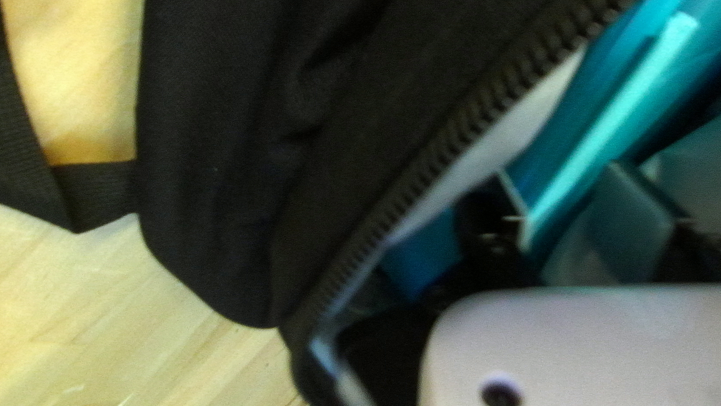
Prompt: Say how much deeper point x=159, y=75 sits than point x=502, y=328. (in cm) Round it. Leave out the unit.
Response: 5

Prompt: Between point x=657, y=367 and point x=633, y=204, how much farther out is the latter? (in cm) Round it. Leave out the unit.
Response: 7

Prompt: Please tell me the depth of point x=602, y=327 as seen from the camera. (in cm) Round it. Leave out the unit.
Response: 8

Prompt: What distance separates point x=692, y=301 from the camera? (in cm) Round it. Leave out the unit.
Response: 9

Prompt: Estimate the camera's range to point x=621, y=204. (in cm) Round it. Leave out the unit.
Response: 14

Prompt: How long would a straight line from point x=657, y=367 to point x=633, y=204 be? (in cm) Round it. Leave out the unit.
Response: 8

